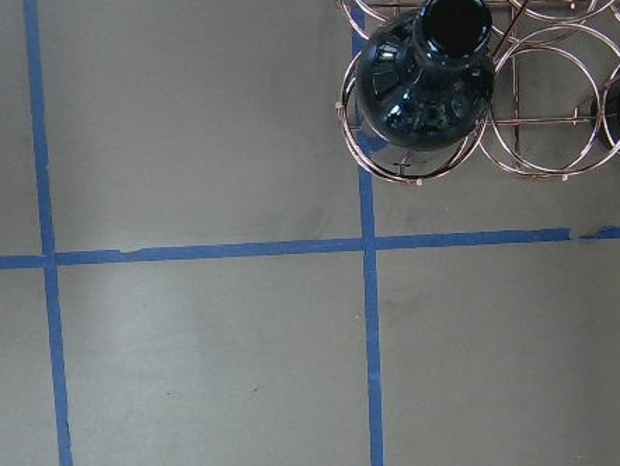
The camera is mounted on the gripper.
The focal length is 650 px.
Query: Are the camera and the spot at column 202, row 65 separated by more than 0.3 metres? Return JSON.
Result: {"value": true}
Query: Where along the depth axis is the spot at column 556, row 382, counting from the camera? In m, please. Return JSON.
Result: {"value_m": 0.490}
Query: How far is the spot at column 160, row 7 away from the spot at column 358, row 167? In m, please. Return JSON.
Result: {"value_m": 0.187}
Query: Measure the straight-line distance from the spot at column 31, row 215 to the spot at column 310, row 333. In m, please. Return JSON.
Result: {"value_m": 0.230}
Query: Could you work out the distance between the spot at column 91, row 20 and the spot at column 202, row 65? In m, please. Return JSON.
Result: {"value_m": 0.088}
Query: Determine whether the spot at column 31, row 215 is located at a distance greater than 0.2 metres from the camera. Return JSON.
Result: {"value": true}
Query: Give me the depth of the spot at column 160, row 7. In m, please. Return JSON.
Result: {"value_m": 0.494}
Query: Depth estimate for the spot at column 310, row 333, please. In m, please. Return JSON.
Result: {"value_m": 0.502}
